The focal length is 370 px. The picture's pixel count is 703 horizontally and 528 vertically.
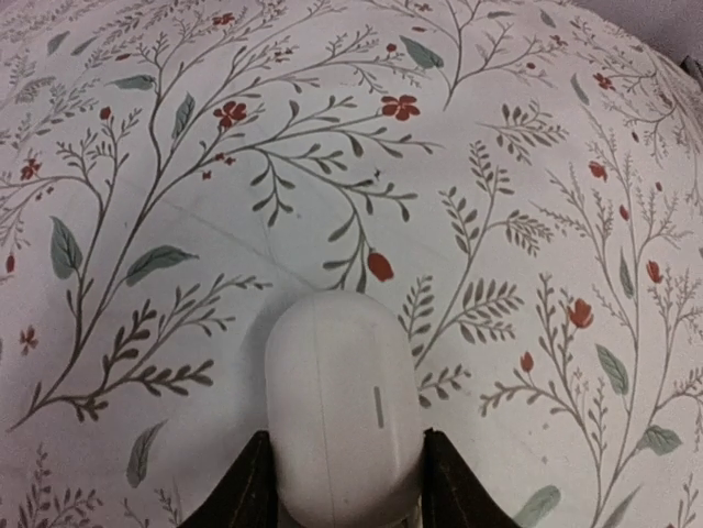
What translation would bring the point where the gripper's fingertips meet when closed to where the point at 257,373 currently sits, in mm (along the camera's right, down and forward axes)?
(-28, -17, 13)

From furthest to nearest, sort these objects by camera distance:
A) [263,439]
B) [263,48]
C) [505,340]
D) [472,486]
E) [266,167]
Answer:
[263,48]
[266,167]
[505,340]
[263,439]
[472,486]

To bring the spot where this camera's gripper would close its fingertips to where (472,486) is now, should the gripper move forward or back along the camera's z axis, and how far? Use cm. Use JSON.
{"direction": "back", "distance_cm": 2.9}

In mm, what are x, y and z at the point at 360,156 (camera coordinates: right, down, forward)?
(5, -40, 144)

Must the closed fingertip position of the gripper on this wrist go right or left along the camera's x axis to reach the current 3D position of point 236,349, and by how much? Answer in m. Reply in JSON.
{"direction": "left", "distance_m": 0.035}

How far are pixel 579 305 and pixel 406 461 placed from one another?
93 mm

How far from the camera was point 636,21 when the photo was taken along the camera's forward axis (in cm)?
26.9

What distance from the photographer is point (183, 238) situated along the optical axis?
0.406ft

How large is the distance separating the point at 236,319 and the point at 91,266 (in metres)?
0.062

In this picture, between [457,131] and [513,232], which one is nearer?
[513,232]

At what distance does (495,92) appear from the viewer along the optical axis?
17.1 centimetres

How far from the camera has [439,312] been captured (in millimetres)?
119

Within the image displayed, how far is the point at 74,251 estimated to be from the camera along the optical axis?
11.8 cm

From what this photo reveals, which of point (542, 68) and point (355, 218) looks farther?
point (542, 68)

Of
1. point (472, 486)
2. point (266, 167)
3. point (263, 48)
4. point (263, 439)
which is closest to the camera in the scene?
point (472, 486)

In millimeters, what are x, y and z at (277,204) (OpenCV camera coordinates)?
(-25, -20, 132)

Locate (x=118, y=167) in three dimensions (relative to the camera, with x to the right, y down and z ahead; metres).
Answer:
(-0.097, -0.038, 0.135)

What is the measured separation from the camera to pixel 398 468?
76mm

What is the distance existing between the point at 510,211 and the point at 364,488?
0.114 metres

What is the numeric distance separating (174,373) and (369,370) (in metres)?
0.063

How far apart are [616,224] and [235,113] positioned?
17.9 cm

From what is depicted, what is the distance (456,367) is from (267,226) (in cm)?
7.9

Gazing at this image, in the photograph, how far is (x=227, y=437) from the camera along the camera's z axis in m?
0.098

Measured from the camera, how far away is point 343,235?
0.422 feet

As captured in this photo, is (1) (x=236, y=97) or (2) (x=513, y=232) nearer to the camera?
(2) (x=513, y=232)

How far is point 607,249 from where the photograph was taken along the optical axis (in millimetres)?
136

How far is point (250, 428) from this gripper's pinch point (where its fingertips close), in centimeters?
3.0
